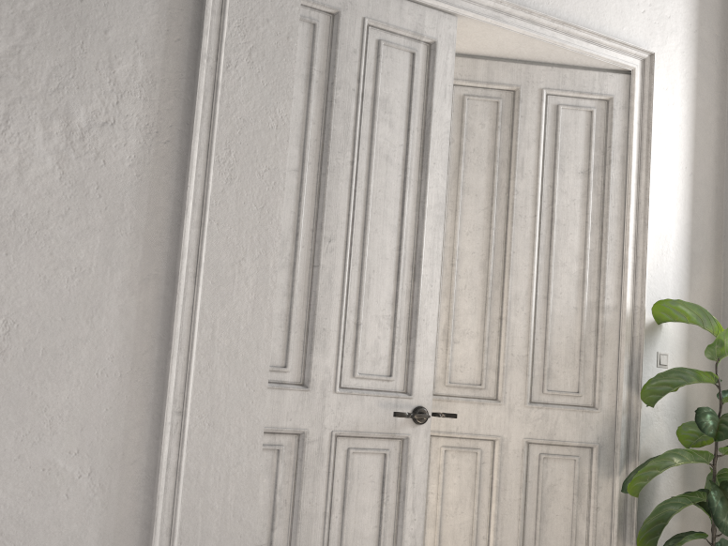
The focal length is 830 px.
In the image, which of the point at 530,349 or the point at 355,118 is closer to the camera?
the point at 355,118

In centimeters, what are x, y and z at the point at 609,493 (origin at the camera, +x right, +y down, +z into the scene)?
(120, 108, 406)

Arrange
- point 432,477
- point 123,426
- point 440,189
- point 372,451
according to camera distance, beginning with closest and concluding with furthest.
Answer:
point 123,426, point 372,451, point 440,189, point 432,477

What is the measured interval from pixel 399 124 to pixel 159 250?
124 cm

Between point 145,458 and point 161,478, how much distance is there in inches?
3.8

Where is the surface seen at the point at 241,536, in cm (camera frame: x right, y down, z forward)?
(-47, 101, 315)

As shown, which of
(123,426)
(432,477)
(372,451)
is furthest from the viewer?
(432,477)

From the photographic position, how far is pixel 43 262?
2.90 meters

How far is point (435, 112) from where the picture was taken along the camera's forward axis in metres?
3.77

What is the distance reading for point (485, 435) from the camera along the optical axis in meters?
4.04

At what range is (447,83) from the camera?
3.82 meters

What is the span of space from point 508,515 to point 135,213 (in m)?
2.28

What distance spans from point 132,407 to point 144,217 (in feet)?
2.31

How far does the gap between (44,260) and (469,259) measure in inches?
82.1

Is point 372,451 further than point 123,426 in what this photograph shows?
Yes

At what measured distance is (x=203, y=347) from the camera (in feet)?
10.3

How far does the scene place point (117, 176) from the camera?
3052mm

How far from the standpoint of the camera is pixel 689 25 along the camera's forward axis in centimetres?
459

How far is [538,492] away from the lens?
13.3 ft

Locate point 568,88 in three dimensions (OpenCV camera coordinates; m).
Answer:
(1.05, -0.95, 4.32)

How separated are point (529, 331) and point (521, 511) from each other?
2.87ft

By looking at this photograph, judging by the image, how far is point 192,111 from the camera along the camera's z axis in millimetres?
3195

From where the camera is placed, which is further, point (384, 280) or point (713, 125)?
point (713, 125)
